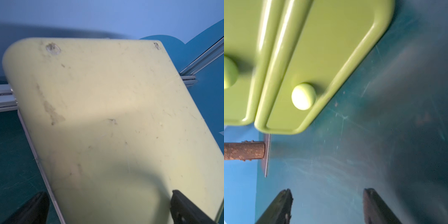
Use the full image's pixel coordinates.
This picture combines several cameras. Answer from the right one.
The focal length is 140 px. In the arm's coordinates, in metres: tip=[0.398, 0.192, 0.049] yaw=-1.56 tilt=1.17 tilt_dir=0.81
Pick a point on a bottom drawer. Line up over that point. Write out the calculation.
Bottom drawer: pixel (318, 55)
Spot straight below the gripper: (366, 197)
Offset right in the image ≈ -0.001 m
Offset up in the image ≈ 0.103 m
Image right, in the arm's axes = (cos(yaw), sin(yaw)) = (cos(-1.56), sin(-1.56)) = (0.011, -1.000)
Image up, in the arm's axes = (-sin(yaw), cos(yaw)) = (1.000, 0.011)
Move = offset right × image right + offset up × image up = -0.001 × (0.011, -1.000) + 0.103 × (1.000, 0.011) = (0.103, 0.002) m
Target = tip + move = (0.398, 0.192) + (0.103, 0.002) = (0.501, 0.194) m
Length of the move = √(0.103² + 0.002²) = 0.103 m
Lined up already (within 0.02 m)? 0.103 ≥ 0.02, so no
